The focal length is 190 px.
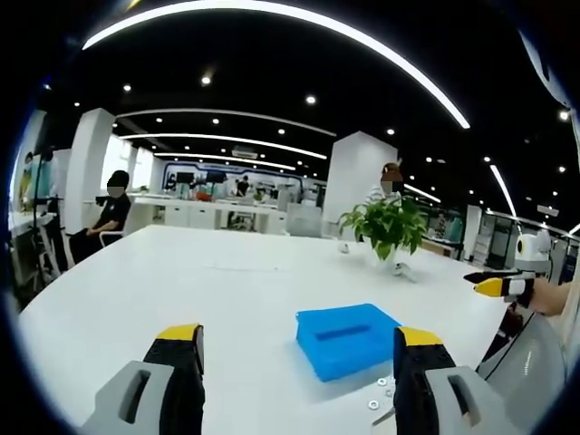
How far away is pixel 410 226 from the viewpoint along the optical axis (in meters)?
0.67

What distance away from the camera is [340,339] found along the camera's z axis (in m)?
0.31

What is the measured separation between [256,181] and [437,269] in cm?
488.5

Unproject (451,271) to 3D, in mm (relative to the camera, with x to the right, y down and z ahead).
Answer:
(937, 217, 910)

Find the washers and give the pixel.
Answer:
[373,402]

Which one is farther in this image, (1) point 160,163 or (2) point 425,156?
(1) point 160,163

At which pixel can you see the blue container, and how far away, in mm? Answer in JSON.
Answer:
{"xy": [344, 338], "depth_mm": 310}

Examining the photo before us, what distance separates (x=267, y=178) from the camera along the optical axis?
504.7 cm

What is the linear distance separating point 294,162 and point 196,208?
11.471 ft

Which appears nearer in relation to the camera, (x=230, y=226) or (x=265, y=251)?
(x=265, y=251)

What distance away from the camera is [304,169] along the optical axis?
511.2 centimetres

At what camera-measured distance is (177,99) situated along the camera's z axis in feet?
7.47

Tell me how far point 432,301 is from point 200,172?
19.219 feet

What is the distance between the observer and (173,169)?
480.3 centimetres

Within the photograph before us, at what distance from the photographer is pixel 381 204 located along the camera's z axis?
759mm

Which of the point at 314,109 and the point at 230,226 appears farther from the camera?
the point at 230,226

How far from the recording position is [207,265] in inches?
21.20

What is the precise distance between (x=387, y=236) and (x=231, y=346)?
65.1cm

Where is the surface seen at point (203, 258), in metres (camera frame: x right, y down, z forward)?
(-0.329, 0.074, 0.584)
